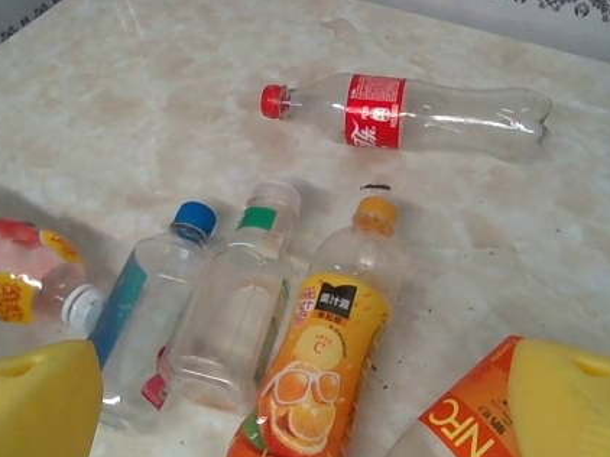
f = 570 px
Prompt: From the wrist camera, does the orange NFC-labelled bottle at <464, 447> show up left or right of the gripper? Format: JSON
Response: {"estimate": "right"}

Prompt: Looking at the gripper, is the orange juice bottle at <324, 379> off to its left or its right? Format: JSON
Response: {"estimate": "right"}

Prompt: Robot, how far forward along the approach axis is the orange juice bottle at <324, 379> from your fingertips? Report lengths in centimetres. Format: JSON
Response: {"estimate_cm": 16.3}

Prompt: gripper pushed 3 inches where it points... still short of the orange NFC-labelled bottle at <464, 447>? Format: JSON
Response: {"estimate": true}

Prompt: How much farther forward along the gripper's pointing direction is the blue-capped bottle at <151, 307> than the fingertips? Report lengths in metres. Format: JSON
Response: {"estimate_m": 0.233}

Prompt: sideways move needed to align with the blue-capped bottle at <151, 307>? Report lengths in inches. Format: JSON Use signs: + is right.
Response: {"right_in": -4.0}

